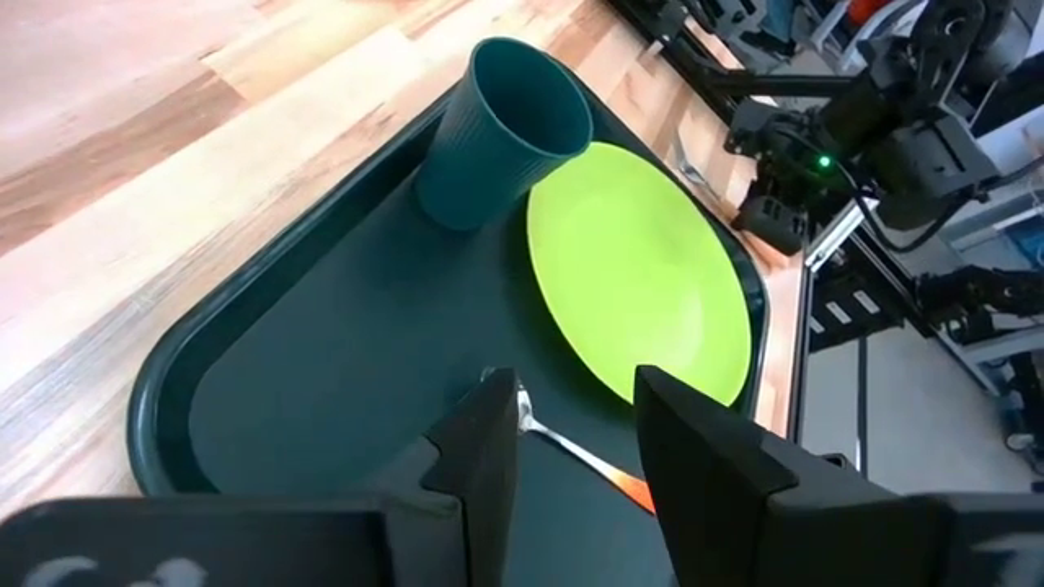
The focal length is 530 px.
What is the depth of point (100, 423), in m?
0.22
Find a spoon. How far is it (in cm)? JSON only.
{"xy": [628, 483], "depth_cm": 36.2}
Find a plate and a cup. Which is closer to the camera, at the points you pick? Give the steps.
Plate: at (632, 266), depth ≈ 45.2 cm
Cup: at (513, 74), depth ≈ 31.7 cm
Depths: 31.7 < 45.2
Closer: cup
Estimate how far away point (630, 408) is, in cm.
39.1
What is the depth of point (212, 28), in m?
0.32
